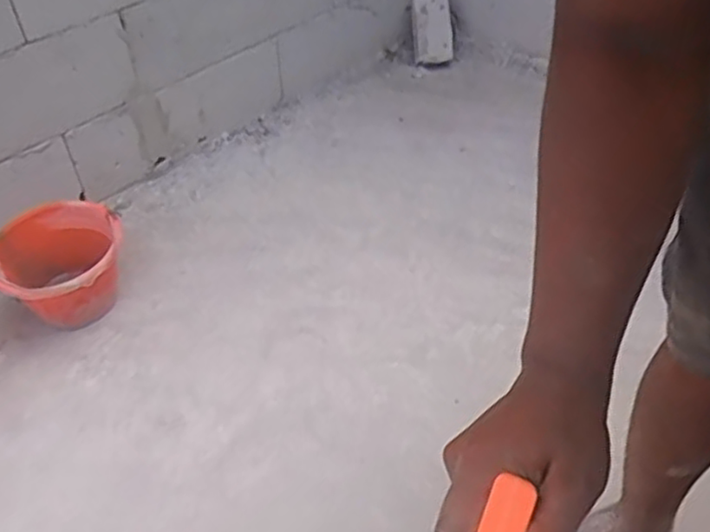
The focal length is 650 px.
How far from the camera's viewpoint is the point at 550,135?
426mm

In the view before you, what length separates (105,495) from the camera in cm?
100.6

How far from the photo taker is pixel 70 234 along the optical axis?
129.0 cm

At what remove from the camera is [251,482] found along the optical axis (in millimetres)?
1029

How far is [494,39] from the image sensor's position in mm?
1856

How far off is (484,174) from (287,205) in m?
0.48

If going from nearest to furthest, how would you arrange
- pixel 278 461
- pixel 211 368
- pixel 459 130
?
1. pixel 278 461
2. pixel 211 368
3. pixel 459 130

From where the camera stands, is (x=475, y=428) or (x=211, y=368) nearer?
(x=475, y=428)

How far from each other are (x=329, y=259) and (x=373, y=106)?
58.2 cm

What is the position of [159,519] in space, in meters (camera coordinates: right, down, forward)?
(-0.293, 0.378, 0.966)

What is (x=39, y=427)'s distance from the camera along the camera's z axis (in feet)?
3.59

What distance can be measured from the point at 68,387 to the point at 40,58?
61.0 cm

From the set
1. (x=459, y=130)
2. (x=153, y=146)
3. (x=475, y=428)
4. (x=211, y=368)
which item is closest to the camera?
(x=475, y=428)

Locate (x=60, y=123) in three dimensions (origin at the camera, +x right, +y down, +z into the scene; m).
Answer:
(-0.603, -0.292, 1.292)

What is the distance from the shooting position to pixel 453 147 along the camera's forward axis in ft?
5.45

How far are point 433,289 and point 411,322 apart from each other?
95 millimetres

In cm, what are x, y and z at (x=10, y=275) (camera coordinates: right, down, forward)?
(-66.2, 1.8, 121.5)

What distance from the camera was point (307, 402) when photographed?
1.13m

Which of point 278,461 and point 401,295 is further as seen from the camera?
point 401,295

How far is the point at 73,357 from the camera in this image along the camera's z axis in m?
1.19

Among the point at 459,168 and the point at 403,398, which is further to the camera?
the point at 459,168

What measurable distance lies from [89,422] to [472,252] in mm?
819

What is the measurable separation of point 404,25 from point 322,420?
119.4 cm
